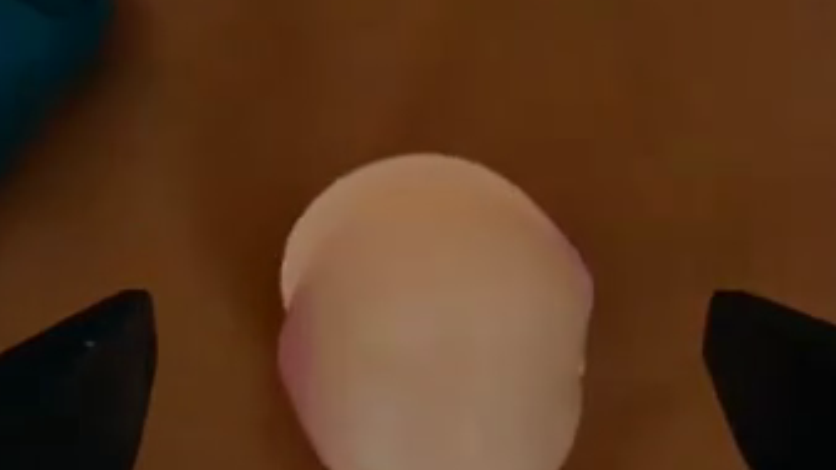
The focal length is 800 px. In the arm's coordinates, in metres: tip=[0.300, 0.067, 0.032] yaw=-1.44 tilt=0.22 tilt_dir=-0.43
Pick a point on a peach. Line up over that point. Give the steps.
Peach: pixel (434, 335)
Spot straight below the gripper: (425, 320)
Error right in the picture ≈ 0.002 m
Error up in the picture ≈ -0.002 m
Picture right, in the arm's axes = (cos(yaw), sin(yaw)) = (cos(-1.44), sin(-1.44)) = (0.130, -0.991)
Picture up, in the arm's axes = (-sin(yaw), cos(yaw)) = (0.991, 0.130)
Move = error right * picture right + error up * picture up = 0.002 * (0.130, -0.991) + (-0.002) * (0.991, 0.130) = (-0.002, -0.002) m
Goal = tip + move = (0.300, 0.067) + (-0.002, -0.002) = (0.298, 0.065) m
Distance to move = sqrt((-0.002)^2 + (-0.002)^2) = 0.003 m
Lined up before the move (within 0.02 m)? 0.003 < 0.02, so yes
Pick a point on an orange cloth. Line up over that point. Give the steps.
Orange cloth: pixel (753, 65)
Spot straight below the gripper: (425, 320)
Error right in the picture ≈ 0.070 m
Error up in the picture ≈ 0.036 m
Picture right, in the arm's axes = (cos(yaw), sin(yaw)) = (cos(-1.44), sin(-1.44)) = (0.130, -0.991)
Picture up, in the arm's axes = (-sin(yaw), cos(yaw)) = (0.991, 0.130)
Move = error right * picture right + error up * picture up = 0.070 * (0.130, -0.991) + 0.036 * (0.991, 0.130) = (0.045, -0.065) m
Goal = tip + move = (0.300, 0.067) + (0.045, -0.065) = (0.345, 0.002) m
Distance to move = sqrt(0.045^2 + (-0.065)^2) = 0.079 m
Lined up before the move (within 0.02 m)? 0.079 >= 0.02, so no
